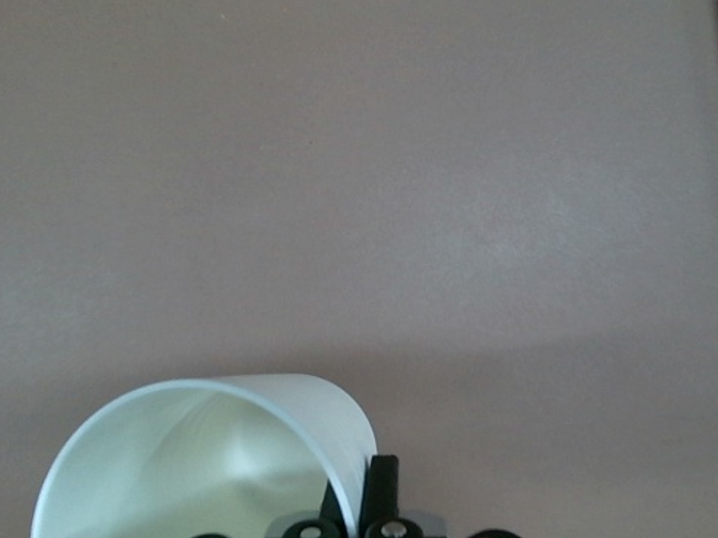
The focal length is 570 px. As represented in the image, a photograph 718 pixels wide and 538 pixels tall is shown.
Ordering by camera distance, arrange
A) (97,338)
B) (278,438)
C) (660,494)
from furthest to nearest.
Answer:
(97,338) > (660,494) > (278,438)

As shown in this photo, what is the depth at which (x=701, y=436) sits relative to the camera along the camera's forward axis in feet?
0.899

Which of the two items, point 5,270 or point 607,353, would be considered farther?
point 5,270

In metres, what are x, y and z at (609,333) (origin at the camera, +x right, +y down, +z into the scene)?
(0.129, 0.033, 0.282)

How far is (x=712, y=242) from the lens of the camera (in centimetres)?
27.9

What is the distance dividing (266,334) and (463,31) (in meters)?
0.192

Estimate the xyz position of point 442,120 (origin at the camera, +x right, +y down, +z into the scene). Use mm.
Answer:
(45, -79, 298)

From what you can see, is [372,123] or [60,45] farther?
[60,45]

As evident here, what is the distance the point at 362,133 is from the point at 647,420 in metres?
0.211

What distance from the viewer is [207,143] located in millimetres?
311

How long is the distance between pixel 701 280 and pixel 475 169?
131 millimetres

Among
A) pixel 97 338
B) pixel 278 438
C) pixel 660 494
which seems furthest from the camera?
pixel 97 338

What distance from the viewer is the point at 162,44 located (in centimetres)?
31.7

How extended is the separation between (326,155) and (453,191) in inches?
2.76

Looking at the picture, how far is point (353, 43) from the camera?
0.306 meters

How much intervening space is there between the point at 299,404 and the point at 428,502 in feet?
0.537

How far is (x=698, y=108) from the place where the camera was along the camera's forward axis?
0.931 feet

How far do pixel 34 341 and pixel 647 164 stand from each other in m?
0.339

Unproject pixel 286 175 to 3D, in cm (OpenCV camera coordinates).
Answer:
(-3.8, -5.0, 30.5)

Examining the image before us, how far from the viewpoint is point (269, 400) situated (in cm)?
13.9

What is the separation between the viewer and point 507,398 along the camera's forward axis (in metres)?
0.286

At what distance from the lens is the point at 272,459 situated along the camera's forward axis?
21.8 cm

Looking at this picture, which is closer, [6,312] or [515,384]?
[515,384]
